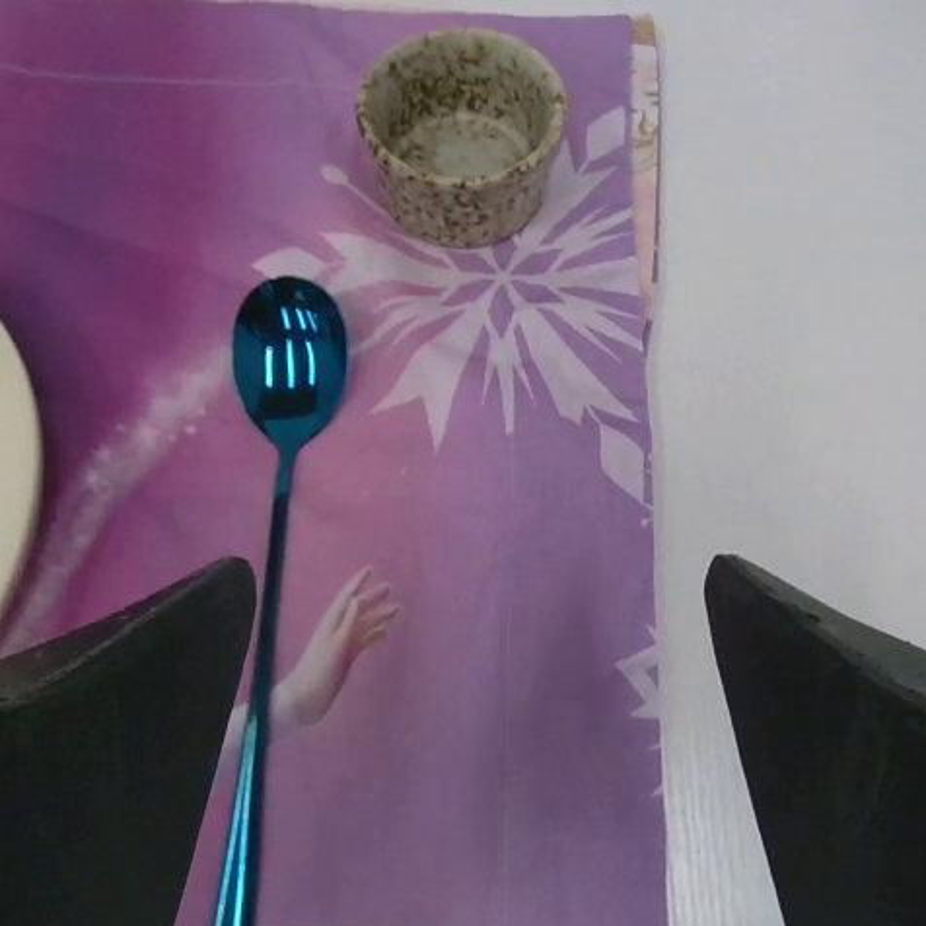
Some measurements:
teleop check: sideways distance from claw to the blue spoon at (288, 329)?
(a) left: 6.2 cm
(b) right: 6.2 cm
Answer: a
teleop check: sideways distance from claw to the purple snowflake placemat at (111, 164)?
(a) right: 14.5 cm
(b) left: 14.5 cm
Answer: b
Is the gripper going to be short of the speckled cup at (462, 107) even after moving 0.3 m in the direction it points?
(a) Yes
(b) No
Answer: b
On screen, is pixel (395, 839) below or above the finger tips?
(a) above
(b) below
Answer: b
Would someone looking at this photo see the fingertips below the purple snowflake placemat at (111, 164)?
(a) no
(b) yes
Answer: b
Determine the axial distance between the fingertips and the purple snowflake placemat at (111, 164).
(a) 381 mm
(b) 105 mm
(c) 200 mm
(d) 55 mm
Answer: c
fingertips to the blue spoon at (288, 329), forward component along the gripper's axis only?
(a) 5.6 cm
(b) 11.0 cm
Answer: b
